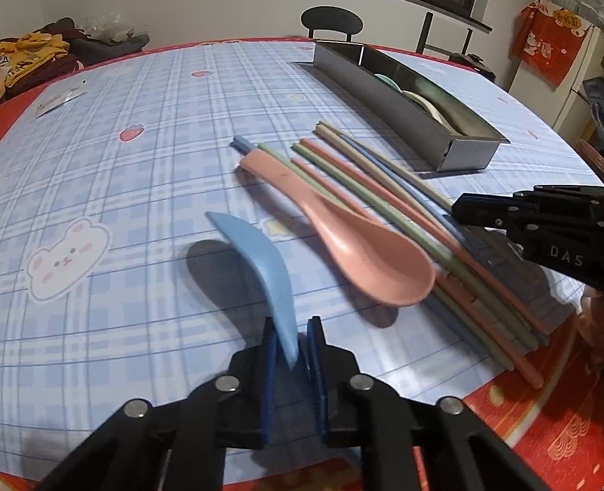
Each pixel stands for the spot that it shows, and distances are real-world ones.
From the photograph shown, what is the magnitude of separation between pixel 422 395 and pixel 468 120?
0.279 metres

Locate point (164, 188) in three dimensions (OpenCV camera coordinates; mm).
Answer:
(-93, -40, 182)

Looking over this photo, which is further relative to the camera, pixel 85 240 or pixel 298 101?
pixel 298 101

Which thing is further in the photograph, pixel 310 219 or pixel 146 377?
pixel 310 219

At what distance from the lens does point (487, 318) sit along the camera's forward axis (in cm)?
14.7

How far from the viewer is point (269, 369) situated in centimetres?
8.4

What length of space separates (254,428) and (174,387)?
65 mm

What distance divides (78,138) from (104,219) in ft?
0.485

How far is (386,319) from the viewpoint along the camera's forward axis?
0.142m

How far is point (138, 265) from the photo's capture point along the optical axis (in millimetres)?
143

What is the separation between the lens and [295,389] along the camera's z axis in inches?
4.54

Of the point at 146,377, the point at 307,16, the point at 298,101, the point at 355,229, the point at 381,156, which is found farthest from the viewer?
the point at 307,16

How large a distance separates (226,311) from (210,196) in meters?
0.082

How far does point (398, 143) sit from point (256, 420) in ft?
0.843

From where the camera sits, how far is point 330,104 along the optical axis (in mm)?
289

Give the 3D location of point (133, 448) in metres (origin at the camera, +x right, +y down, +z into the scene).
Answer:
(-0.038, 0.046, 0.046)

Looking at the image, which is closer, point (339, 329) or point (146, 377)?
point (146, 377)

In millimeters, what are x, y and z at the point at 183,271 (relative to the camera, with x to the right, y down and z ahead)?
(-62, 13, 145)

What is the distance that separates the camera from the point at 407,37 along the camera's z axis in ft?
3.960

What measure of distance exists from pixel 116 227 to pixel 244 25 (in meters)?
1.255

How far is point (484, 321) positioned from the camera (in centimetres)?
14.2

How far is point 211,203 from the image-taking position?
177mm

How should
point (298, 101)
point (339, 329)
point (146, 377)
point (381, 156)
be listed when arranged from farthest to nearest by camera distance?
1. point (298, 101)
2. point (381, 156)
3. point (339, 329)
4. point (146, 377)
